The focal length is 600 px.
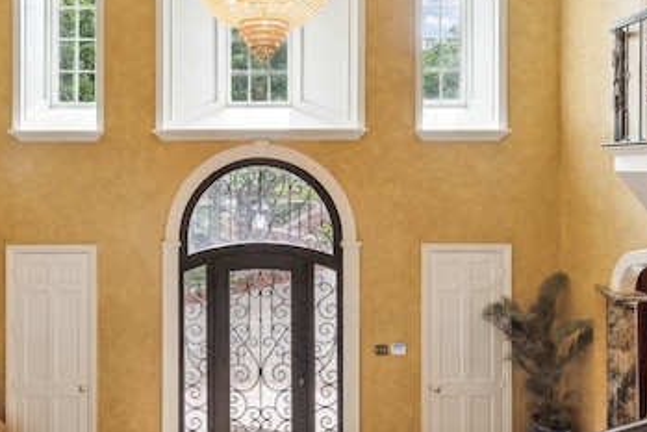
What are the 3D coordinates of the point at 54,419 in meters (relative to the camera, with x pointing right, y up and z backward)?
(-2.94, -2.22, -6.43)

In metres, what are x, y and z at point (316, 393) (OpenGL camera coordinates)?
(-0.11, -1.99, -6.94)

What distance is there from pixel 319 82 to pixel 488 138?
194 cm

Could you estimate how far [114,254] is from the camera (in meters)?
6.44

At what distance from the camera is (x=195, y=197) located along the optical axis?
260 inches

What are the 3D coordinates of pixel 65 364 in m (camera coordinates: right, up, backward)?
(-2.82, -1.62, -6.40)

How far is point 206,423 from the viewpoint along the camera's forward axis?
683 centimetres

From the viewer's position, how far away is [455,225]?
269 inches

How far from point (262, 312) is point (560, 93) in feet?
13.4

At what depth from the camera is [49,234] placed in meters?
6.33

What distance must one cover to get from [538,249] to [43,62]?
19.5ft

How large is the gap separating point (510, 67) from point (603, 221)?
1.89 meters

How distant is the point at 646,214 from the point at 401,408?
3185mm

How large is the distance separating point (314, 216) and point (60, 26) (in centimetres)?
365

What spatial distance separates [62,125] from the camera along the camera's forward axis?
20.9 feet

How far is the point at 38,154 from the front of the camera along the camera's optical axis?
245 inches

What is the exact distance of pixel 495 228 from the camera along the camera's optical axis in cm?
688

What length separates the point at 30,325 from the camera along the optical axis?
6.36 meters
